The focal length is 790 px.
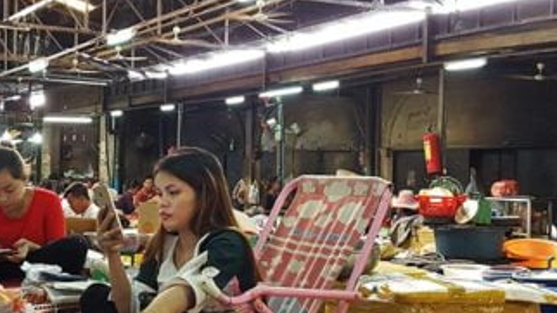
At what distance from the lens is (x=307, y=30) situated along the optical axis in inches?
561

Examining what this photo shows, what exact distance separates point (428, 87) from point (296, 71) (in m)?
2.66

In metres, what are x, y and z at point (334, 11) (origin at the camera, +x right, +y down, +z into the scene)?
(1.01, -2.64, 14.48)

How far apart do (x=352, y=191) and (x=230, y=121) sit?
58.3 ft

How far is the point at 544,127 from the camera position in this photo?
14540 mm

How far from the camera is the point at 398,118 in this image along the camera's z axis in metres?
16.7

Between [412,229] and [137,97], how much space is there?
14411 mm

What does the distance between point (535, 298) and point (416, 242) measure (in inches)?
196

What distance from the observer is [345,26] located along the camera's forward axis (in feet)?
41.3

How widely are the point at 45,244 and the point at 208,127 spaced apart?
17835 mm

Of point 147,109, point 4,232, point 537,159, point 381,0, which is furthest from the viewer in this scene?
point 147,109

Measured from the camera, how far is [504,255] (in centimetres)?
909

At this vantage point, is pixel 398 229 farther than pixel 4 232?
Yes

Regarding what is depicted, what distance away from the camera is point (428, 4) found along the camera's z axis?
12382mm

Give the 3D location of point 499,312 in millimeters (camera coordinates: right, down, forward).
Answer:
(1015, 720, 3739)

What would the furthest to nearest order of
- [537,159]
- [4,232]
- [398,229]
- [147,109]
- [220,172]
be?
[147,109]
[537,159]
[398,229]
[4,232]
[220,172]

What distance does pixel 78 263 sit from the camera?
14.0 ft

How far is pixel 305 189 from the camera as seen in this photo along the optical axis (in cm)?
423

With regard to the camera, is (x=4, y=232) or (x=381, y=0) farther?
(x=381, y=0)

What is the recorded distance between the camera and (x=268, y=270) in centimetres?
411

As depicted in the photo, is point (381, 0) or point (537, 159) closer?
point (381, 0)

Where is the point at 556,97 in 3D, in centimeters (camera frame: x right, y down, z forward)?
(488, -104, 1436)

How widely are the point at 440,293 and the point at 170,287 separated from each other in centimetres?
139
